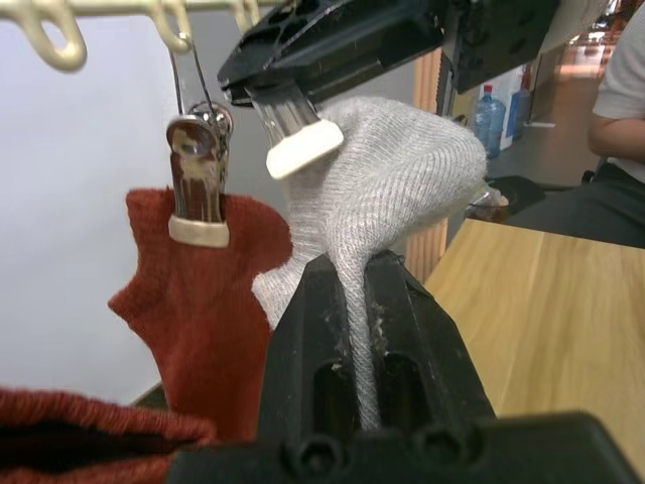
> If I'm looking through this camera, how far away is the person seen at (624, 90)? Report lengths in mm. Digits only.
818
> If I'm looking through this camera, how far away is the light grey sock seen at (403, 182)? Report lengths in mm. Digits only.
93
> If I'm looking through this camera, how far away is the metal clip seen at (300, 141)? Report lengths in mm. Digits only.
115
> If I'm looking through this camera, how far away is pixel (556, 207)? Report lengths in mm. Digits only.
888
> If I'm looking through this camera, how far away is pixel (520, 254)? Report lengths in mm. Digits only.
472
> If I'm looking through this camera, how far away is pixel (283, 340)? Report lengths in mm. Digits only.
71
